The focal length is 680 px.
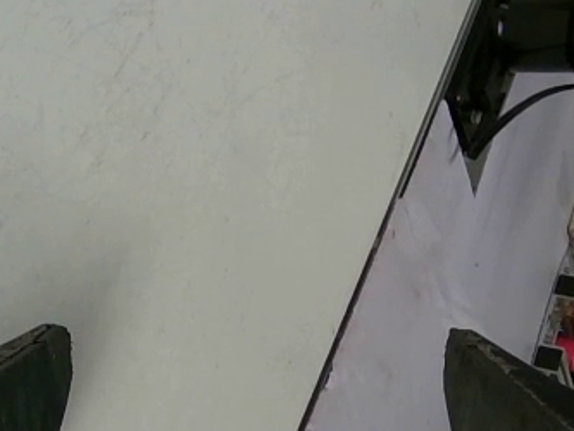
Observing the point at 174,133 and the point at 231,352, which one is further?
the point at 231,352

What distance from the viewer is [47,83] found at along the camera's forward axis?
0.736ft

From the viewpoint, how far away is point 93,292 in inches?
9.78

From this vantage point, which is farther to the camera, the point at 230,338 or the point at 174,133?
the point at 230,338

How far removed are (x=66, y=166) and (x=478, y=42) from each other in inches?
14.96

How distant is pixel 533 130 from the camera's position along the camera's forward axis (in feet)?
2.331

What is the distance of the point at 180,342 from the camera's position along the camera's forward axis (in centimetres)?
29.0

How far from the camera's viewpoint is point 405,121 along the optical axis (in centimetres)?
45.3

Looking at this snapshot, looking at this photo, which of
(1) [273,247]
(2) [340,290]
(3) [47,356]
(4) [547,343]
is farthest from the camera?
(4) [547,343]

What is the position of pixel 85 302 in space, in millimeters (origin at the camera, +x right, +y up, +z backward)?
(-74, -32, -246)

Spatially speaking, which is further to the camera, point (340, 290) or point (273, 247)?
point (340, 290)

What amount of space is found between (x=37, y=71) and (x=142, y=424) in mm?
146

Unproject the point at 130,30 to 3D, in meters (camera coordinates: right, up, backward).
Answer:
(-0.057, 0.067, -0.252)

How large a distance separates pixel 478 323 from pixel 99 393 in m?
0.464

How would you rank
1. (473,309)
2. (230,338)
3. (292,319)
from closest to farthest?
(230,338) < (292,319) < (473,309)

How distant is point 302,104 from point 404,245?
0.158 metres

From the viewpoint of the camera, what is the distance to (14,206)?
218 millimetres

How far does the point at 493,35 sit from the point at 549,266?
41.5cm

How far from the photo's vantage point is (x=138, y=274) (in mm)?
266

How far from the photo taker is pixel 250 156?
12.54 inches

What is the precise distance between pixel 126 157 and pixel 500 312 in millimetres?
543

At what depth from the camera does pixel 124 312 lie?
0.262 metres

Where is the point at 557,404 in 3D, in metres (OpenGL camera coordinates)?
(0.039, -0.027, -0.096)
